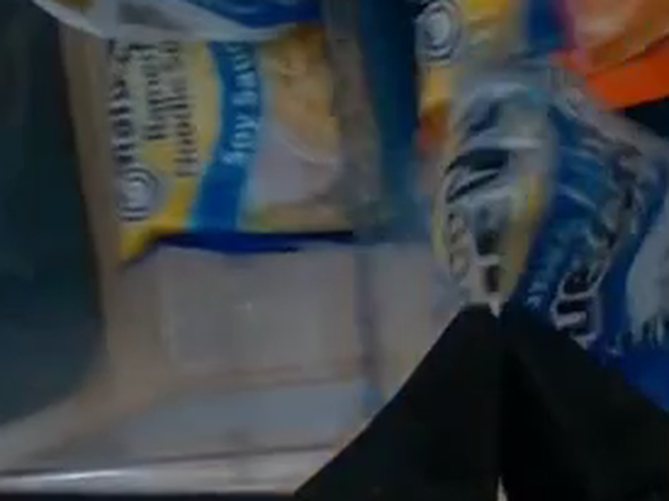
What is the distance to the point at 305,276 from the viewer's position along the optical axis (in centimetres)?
33.5

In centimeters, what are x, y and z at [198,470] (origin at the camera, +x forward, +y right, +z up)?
(35.0, -5.7, -9.4)

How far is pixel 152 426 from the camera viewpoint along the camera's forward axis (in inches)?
14.28

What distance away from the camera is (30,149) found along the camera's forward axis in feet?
1.147

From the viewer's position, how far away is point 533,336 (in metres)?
0.092

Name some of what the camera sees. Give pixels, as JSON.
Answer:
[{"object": "yellow-and-blue Maruchan packet", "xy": [628, 263]}]

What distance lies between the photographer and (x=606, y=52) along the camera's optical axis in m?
0.221

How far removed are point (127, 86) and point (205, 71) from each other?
3.1 cm

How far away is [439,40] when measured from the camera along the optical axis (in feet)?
0.794

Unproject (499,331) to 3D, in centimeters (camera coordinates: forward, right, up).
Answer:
(9.4, 2.0, -1.0)

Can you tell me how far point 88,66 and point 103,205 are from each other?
0.066m

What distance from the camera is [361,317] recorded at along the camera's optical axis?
32.5cm

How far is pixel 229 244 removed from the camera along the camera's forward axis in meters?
0.313

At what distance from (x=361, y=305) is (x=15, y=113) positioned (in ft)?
0.541

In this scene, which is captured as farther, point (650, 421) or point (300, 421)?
point (300, 421)

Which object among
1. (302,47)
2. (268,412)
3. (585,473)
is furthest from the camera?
(268,412)

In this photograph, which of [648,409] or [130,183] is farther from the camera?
[130,183]
